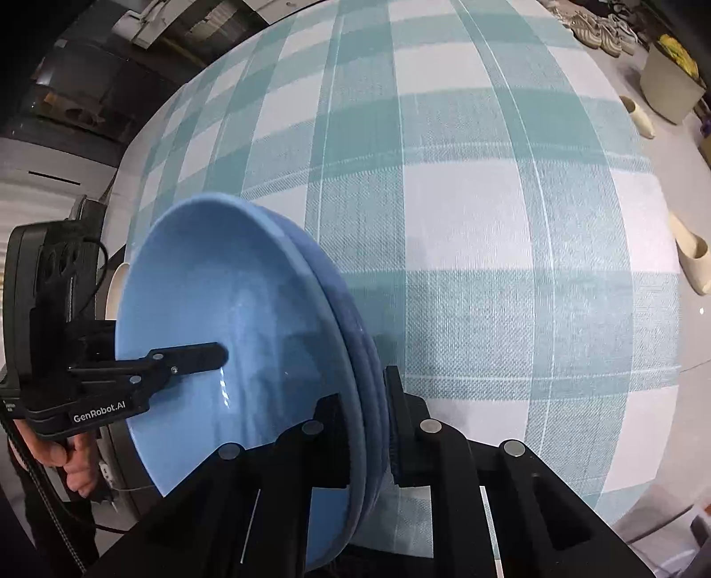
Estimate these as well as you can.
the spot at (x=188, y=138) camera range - 28 cm
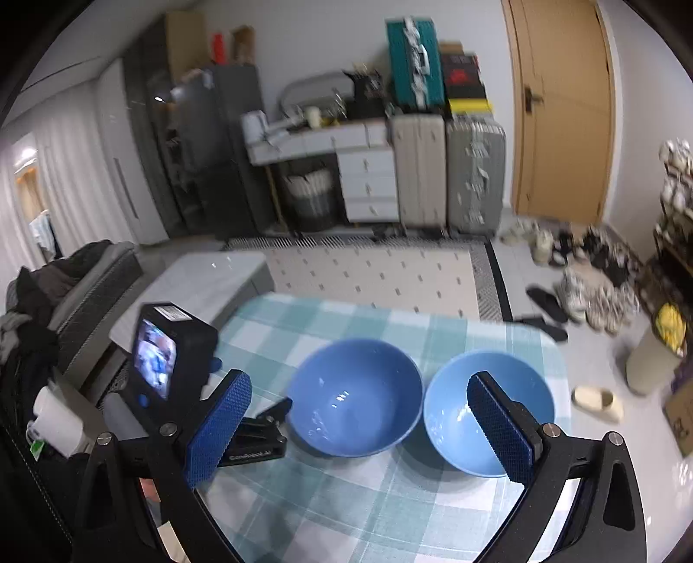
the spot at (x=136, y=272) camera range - 123 cm
